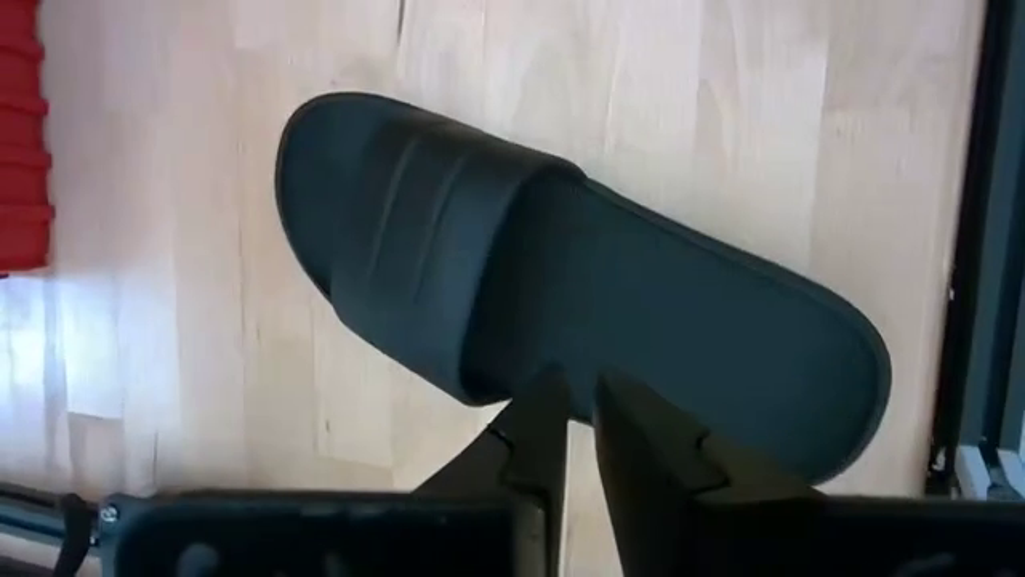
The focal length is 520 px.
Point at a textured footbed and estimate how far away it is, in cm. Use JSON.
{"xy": [620, 294], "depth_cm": 19.9}
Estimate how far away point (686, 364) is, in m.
0.19
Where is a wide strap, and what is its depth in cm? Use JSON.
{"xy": [442, 178], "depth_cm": 18.3}
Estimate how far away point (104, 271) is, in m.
0.31
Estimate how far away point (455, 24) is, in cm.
24.0
